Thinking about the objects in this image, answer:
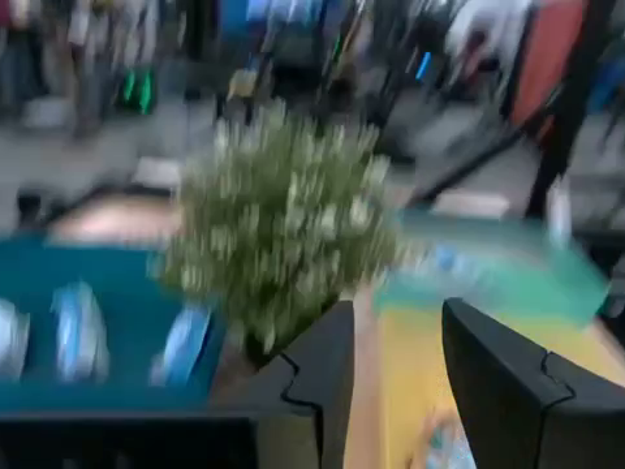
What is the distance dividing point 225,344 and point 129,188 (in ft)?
1.438

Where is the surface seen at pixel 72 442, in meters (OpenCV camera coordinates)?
(-0.020, 0.018, 0.038)

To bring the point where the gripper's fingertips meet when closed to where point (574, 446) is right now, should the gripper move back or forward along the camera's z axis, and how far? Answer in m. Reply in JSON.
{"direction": "back", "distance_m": 0.058}

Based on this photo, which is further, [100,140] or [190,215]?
[100,140]

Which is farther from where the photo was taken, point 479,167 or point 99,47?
point 99,47

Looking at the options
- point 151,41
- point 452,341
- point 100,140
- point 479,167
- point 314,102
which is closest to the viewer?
point 452,341

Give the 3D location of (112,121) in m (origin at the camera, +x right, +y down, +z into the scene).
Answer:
(-1.785, -1.013, 3.995)

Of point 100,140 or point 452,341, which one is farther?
point 100,140

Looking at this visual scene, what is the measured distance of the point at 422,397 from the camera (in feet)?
1.195

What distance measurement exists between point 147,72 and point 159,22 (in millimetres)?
482

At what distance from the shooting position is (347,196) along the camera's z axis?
10.70 inches

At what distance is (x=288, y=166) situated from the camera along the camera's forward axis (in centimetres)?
27.2

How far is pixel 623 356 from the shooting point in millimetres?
421

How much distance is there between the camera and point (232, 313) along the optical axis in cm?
28.4

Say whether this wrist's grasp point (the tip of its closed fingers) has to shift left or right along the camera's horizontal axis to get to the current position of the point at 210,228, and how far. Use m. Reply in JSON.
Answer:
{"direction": "left", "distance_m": 0.088}

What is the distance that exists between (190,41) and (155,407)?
3.772 ft

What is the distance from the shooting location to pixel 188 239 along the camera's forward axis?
290 millimetres

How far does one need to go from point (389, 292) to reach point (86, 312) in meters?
0.303

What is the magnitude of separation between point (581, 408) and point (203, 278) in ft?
0.797

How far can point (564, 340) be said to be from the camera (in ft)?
1.414

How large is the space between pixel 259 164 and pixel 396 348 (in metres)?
0.250

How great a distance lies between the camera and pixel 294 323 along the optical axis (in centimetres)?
29.0

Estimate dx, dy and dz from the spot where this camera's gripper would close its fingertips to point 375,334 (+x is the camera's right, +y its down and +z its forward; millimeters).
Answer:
(46, 85, 334)

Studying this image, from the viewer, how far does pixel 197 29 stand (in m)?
1.201

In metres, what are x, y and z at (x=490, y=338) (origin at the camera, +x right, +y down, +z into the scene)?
(0.034, 0.020, 0.078)

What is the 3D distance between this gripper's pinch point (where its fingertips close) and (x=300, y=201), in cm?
16.3

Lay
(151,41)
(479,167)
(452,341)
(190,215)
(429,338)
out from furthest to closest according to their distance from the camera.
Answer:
1. (151,41)
2. (479,167)
3. (429,338)
4. (190,215)
5. (452,341)
